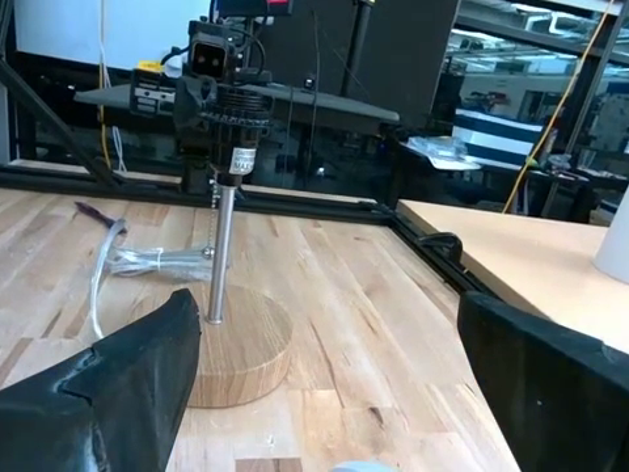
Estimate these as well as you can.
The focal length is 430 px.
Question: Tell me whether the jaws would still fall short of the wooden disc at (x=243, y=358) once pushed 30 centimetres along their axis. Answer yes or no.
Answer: No

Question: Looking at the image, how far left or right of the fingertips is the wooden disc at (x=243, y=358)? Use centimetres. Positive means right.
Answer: -5.0

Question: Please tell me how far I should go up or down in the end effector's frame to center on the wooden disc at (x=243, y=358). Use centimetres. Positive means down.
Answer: 14.5

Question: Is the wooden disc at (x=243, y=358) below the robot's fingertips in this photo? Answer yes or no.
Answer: Yes

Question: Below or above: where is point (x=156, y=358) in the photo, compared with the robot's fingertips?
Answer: Below

